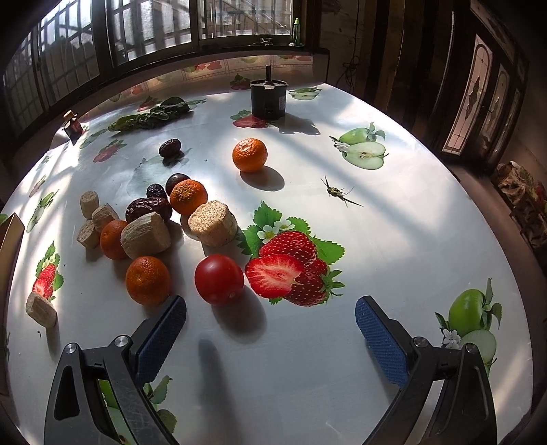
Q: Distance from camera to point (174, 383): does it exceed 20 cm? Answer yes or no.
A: no
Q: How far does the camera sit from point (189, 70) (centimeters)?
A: 40 cm
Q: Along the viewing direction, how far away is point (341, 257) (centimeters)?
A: 15 cm
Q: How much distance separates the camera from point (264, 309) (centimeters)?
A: 12 cm
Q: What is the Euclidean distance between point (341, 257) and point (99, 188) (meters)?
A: 0.29 m
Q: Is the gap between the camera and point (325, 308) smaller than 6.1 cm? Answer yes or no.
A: no
